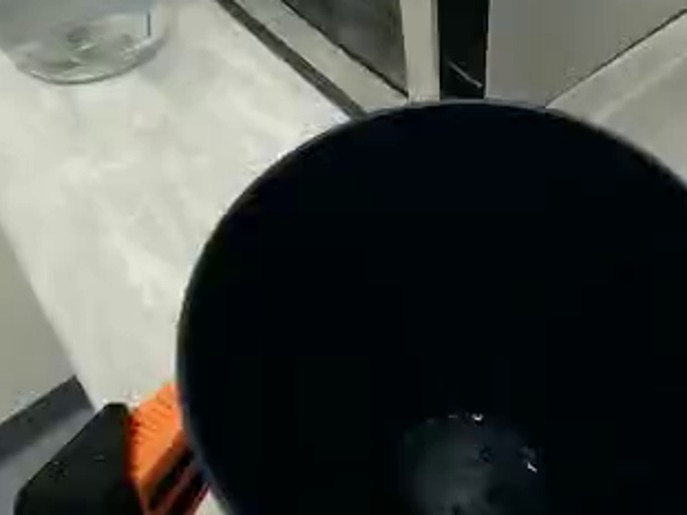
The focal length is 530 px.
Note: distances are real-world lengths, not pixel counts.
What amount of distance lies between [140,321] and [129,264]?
0.130 ft

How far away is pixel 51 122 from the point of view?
39.5 centimetres

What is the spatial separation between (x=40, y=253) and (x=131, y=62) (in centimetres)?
15.9

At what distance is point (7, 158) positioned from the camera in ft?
1.24

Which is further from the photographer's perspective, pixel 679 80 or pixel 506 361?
pixel 679 80

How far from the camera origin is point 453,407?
0.651 feet

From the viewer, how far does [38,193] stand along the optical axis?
14.00 inches

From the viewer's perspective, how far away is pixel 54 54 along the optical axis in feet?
1.29

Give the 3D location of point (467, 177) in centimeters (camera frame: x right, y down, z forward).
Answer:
(2.9, -1.9, 12.0)

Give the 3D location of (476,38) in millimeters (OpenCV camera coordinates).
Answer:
(57, -95, 218)

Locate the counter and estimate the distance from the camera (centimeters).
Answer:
[100, 171], 36.3 centimeters

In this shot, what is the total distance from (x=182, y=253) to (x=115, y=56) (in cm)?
17.5

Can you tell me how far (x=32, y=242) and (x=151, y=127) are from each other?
102 millimetres

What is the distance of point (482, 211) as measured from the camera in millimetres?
128

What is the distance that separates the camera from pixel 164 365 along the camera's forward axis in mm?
274

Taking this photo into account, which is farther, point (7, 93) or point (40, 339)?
point (40, 339)

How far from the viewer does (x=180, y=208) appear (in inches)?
13.37

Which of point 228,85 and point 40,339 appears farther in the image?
point 40,339
